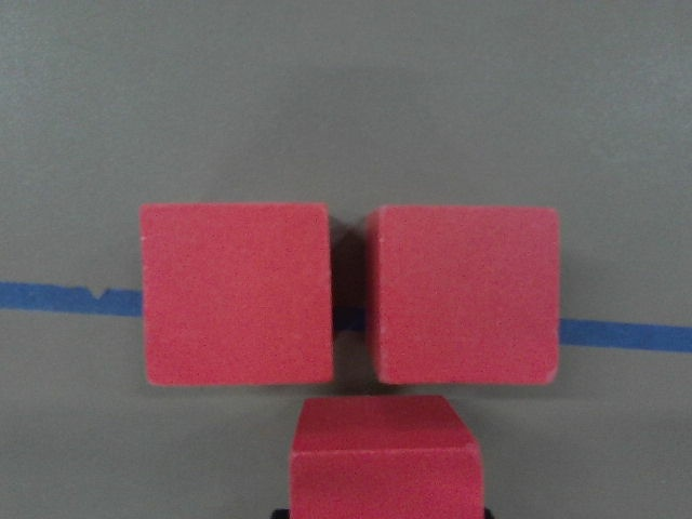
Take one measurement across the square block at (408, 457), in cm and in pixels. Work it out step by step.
Actual size ≈ 4.8 cm
Endpoints: (291, 457), (480, 457)
Size in the image = 480 - 291 = 189 px
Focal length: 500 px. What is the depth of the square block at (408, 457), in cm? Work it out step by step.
Distance from the camera = focal length × actual size / size in the image = 500 × 4.8 / 189 = 12.7 cm
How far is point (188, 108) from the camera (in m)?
0.182
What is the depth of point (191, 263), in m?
0.136
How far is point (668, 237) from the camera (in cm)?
19.3
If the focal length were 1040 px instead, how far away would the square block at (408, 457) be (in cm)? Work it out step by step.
Distance from the camera = focal length × actual size / size in the image = 1040 × 4.8 / 189 = 26.4 cm
